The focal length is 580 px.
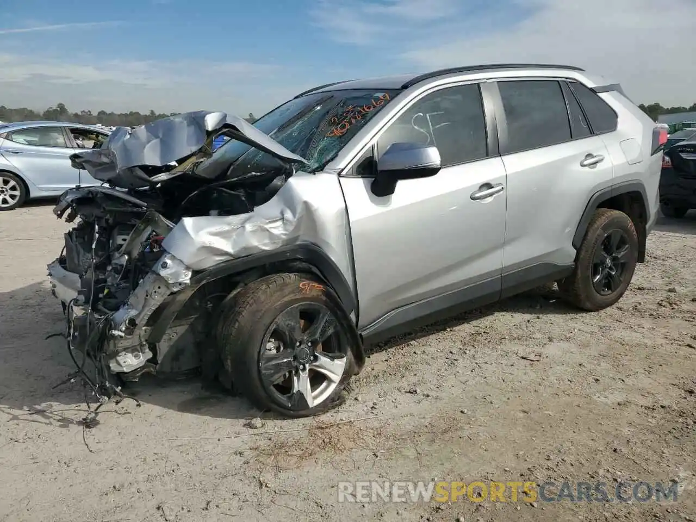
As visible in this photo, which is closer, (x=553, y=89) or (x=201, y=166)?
(x=201, y=166)

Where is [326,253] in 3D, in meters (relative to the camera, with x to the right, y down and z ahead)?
(-0.12, -0.04, 3.29)

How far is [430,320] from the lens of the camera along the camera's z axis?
12.7 feet

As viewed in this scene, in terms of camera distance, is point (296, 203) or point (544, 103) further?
point (544, 103)

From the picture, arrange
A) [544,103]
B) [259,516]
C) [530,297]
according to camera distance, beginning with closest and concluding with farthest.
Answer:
[259,516] → [544,103] → [530,297]

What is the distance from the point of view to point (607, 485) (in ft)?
8.81

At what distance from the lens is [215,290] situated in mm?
3283

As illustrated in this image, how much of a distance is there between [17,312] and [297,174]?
324 cm

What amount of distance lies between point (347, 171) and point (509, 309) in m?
2.40

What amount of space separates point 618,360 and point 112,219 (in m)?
3.45

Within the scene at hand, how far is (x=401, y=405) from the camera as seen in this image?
347 cm

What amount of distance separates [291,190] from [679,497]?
2.39 m

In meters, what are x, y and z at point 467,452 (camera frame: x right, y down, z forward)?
(0.61, 0.98, 2.97)

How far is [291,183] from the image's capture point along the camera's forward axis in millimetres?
3254

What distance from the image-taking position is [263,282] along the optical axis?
10.5ft

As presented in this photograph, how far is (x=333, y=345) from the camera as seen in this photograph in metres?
3.43

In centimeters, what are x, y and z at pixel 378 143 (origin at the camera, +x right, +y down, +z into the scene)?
(19, -71, 353)

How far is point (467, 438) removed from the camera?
3.10 m

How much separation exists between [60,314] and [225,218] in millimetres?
2810

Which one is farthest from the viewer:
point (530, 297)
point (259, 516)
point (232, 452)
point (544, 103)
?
point (530, 297)

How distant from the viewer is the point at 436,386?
12.2 ft

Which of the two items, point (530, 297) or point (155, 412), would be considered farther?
point (530, 297)

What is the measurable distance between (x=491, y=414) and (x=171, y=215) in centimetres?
226
